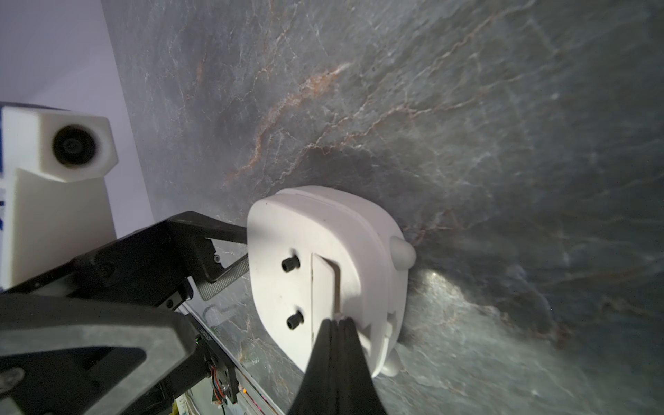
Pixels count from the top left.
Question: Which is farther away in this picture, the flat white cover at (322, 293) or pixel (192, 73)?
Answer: Pixel (192, 73) is the more distant one.

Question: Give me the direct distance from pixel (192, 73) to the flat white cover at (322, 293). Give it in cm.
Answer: Just about 25.4cm.

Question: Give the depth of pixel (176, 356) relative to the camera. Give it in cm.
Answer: 9.1cm, roughly.

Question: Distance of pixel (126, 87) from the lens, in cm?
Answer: Roughly 45.7cm from the viewpoint.

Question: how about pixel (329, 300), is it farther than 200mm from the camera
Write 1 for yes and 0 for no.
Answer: 0

